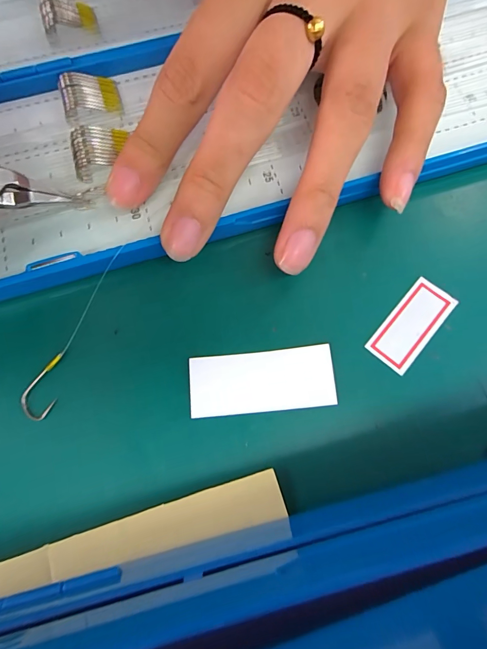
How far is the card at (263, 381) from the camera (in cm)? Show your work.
Edges: (189, 389), (334, 374)
Real size ≈ 4.7 cm
Apparent size = √((334 - 189)² + (389 - 374)²) = 146 px
Focal length ≈ 360 px
Distance from the camera = focal length × real size / apparent size = 360 × 4.7 / 146 = 11.6 cm
